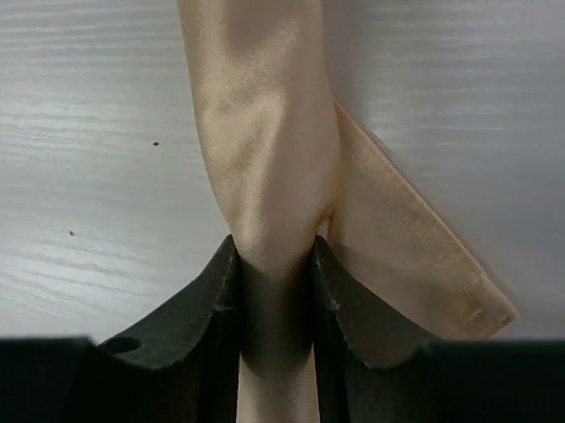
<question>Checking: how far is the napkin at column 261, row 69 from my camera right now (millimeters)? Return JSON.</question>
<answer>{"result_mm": 120}</answer>
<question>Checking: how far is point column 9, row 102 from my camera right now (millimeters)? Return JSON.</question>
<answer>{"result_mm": 191}</answer>
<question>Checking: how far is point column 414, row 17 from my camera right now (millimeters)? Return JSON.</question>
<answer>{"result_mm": 125}</answer>
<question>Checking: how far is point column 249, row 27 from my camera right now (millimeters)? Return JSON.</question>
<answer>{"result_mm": 119}</answer>
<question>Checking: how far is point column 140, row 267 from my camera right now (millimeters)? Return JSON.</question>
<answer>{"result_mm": 185}</answer>
